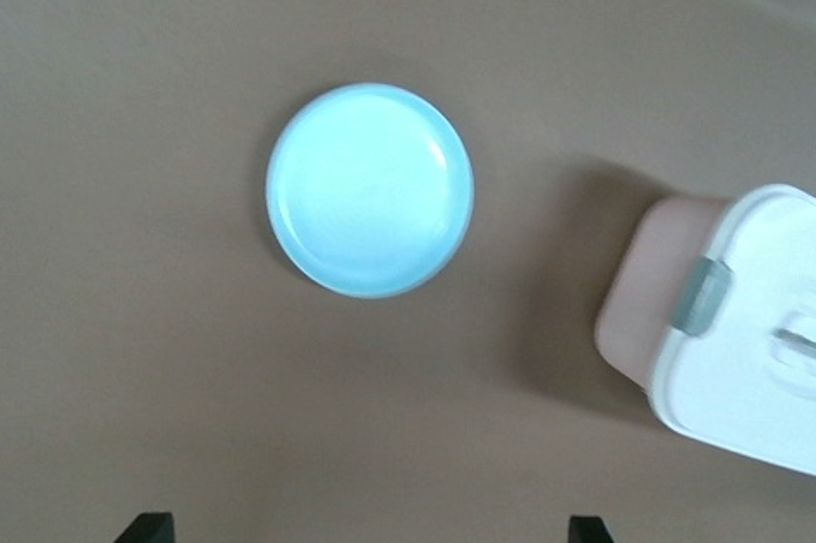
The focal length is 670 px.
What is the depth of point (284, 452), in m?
0.645
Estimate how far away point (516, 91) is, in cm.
62.5
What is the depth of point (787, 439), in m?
0.648
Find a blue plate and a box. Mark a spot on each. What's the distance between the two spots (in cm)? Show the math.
Blue plate: at (370, 191), depth ≈ 60.2 cm
Box: at (794, 332), depth ≈ 61.0 cm
Difference across the image ≈ 41.1 cm
Depth difference = 61.0 − 60.2 = 0.8 cm
Distance = √(difference across the image² + depth difference²) = √(41.1² + 0.8²) = 41.1 cm
